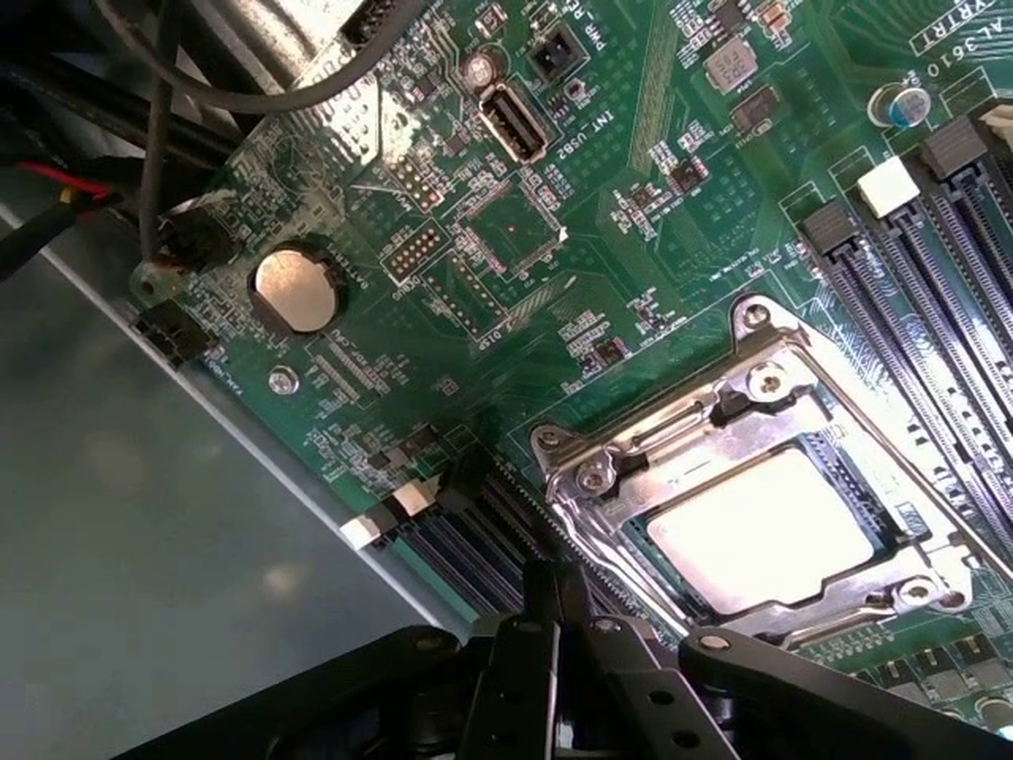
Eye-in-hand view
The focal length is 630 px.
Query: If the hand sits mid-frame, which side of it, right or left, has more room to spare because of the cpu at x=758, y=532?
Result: left
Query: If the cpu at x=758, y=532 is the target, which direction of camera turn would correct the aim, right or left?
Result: right
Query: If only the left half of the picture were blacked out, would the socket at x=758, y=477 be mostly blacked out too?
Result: no
